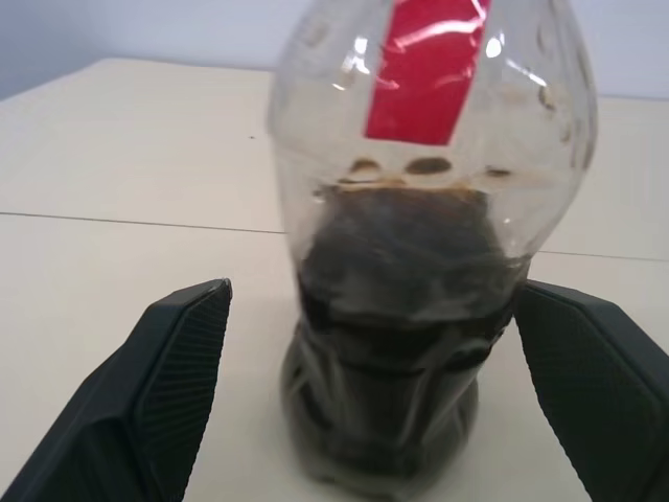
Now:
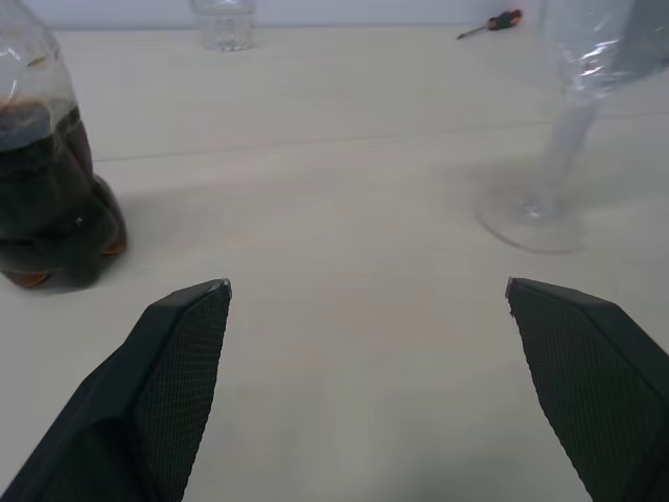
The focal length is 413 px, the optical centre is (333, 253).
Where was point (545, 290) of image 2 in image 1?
on the gripper
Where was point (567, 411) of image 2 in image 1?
on the gripper
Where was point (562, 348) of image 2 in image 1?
on the gripper
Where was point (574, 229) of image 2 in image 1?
out of view
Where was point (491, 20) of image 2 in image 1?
out of view
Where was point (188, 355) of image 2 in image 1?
on the gripper
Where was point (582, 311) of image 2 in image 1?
on the gripper
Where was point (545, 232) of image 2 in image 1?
out of view
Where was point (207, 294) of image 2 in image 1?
on the gripper
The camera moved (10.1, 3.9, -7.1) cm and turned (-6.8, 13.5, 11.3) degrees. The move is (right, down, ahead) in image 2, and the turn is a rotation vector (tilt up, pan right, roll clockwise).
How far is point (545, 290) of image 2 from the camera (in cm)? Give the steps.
Same point in image 1: it moves with the camera, so can't triangulate
Estimated depth ≈ 8.8 cm
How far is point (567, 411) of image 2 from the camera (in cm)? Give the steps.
Same point in image 1: it moves with the camera, so can't triangulate
Estimated depth ≈ 7.7 cm
